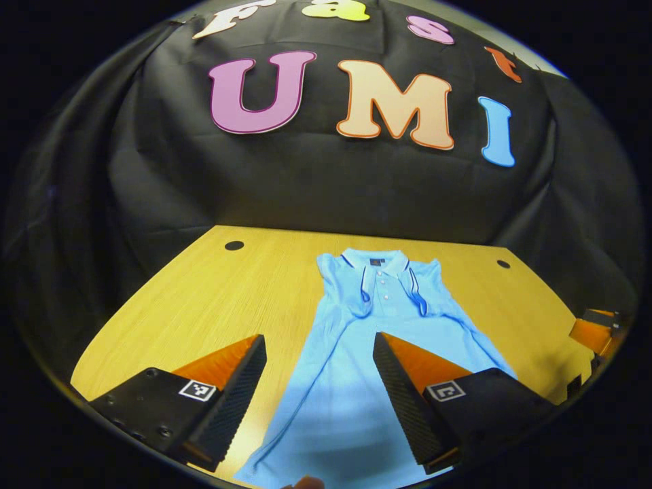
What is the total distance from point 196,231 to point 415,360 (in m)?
0.745

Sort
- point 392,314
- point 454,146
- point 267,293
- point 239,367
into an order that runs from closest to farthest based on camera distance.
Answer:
point 239,367, point 392,314, point 267,293, point 454,146

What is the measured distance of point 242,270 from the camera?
1.487 feet

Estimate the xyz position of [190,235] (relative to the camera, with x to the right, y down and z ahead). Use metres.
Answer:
(-0.466, -0.038, 0.643)

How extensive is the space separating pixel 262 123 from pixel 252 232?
36.3 centimetres

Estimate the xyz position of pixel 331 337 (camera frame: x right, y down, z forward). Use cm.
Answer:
(0.8, 15.4, 29.2)

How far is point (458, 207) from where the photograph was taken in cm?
57.7

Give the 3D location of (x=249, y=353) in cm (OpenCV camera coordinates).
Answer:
(-4.5, 7.3, 10.7)

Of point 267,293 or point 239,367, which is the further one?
point 267,293

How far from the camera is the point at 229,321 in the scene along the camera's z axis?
1.033 feet

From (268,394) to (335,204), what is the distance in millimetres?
533

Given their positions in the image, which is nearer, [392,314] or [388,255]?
[392,314]

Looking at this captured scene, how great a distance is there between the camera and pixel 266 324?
32.1 cm

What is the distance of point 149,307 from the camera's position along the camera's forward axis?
0.303m

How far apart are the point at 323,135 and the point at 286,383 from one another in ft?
1.916

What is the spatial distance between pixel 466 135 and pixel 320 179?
462 millimetres

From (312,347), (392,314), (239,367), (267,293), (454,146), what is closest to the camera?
(239,367)

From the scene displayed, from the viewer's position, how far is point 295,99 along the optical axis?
0.426 m

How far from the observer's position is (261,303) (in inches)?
14.41

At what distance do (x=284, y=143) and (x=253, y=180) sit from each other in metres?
0.146

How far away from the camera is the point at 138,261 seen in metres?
0.614

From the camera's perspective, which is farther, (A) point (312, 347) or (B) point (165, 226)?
(B) point (165, 226)

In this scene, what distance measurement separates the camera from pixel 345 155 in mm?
519
